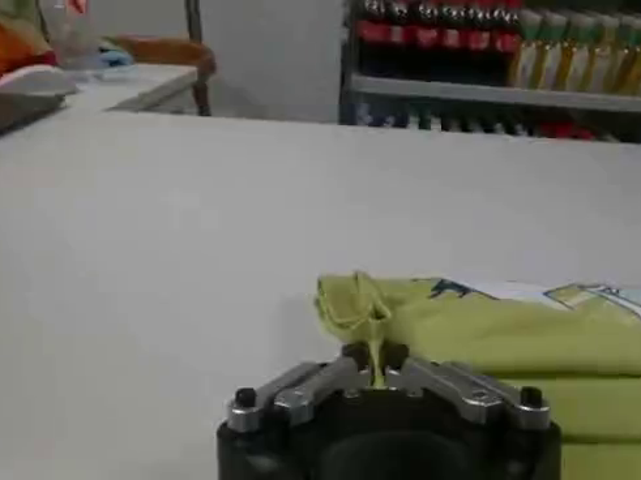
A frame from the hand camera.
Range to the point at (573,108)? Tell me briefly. Looks like 137 centimeters.
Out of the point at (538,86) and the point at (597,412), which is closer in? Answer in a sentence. The point at (597,412) is closer.
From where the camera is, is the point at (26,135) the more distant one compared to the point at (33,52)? nope
